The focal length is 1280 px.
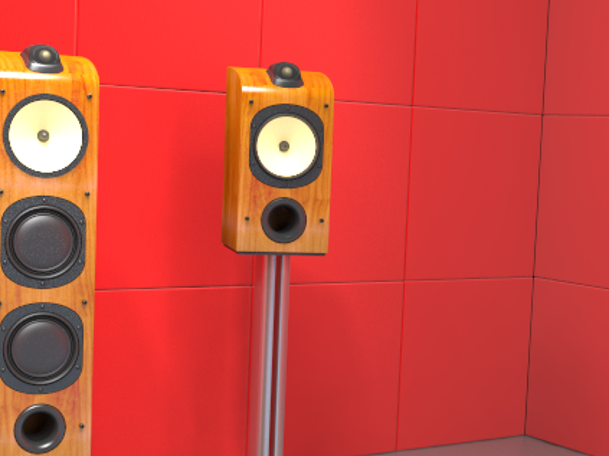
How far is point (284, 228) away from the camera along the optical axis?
3023 mm

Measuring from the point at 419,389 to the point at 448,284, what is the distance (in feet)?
1.05

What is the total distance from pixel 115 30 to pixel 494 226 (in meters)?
1.32

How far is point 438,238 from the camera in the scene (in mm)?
3708

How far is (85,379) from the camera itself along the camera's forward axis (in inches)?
102

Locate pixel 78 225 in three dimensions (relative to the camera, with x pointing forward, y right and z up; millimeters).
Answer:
(2550, -443, 5)

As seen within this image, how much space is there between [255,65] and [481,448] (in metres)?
1.33

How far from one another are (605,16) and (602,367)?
102 centimetres

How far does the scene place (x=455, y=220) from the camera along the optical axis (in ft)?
12.3

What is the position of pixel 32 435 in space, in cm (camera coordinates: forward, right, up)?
(262, -55, -42)

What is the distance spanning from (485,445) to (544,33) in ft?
4.14

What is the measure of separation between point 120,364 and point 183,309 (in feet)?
0.70

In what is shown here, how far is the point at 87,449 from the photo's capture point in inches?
102

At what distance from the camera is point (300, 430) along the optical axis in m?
3.51

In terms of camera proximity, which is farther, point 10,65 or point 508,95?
point 508,95

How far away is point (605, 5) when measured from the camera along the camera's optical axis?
3.66m

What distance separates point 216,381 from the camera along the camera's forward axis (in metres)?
3.36

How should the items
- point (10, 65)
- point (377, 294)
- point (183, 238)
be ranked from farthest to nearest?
point (377, 294) → point (183, 238) → point (10, 65)

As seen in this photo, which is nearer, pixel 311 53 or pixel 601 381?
pixel 311 53

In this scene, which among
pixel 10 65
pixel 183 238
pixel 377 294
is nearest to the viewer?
pixel 10 65

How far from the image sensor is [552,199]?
385cm

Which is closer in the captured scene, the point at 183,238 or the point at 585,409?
the point at 183,238

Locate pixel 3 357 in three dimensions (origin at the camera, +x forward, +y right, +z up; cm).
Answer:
(252, -58, -25)
